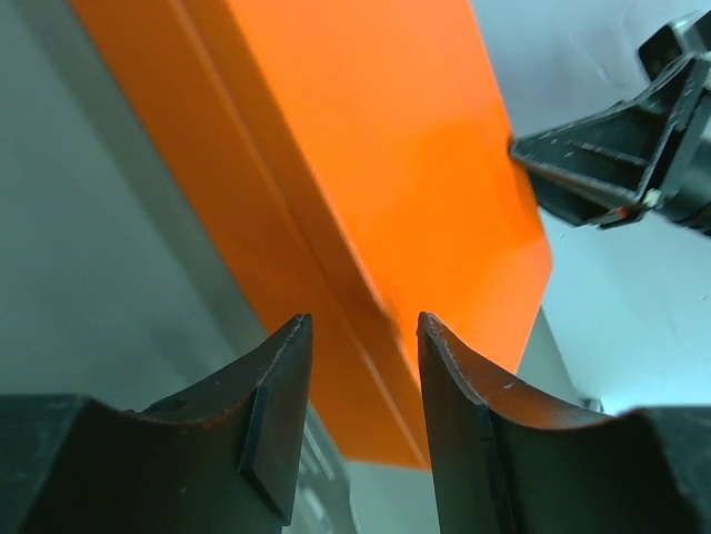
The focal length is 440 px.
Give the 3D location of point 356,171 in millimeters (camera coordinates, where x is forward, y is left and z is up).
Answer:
(150, 2, 33)

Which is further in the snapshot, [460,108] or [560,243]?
[560,243]

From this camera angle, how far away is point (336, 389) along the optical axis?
17.8 centimetres

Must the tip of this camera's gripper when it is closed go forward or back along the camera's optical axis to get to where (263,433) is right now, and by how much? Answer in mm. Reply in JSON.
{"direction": "back", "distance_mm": 68}

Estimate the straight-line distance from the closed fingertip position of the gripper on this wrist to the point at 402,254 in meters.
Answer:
0.031

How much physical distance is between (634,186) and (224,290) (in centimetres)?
24.7

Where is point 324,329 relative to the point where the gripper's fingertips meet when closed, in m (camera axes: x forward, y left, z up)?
(0.014, 0.015, -0.004)

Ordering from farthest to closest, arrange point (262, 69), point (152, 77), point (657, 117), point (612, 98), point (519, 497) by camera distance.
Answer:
point (612, 98) → point (657, 117) → point (152, 77) → point (262, 69) → point (519, 497)

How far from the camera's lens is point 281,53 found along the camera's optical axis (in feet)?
0.430

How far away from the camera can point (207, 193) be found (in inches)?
6.35

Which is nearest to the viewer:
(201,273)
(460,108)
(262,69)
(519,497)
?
(519,497)

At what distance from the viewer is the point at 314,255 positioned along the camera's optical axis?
0.147m

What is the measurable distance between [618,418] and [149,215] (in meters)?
0.159

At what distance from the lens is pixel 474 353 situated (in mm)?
106

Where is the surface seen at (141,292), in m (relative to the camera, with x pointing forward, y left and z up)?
(0.150, 0.077, -0.008)

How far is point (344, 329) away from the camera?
0.516 ft

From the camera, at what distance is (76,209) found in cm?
13.9

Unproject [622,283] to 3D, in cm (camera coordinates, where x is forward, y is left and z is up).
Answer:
(47.7, -29.0, -1.7)

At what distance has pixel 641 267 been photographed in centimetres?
45.8

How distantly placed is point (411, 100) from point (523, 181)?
130 mm

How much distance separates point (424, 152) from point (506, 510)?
0.152 metres

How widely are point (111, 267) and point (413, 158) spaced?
12.1cm

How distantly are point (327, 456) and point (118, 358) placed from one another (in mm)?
102

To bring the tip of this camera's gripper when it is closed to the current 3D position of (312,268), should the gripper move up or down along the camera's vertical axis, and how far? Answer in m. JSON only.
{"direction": "up", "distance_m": 0.019}

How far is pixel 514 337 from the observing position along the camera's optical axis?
0.230 metres

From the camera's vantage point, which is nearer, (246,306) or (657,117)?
(246,306)

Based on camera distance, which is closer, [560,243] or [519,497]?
[519,497]
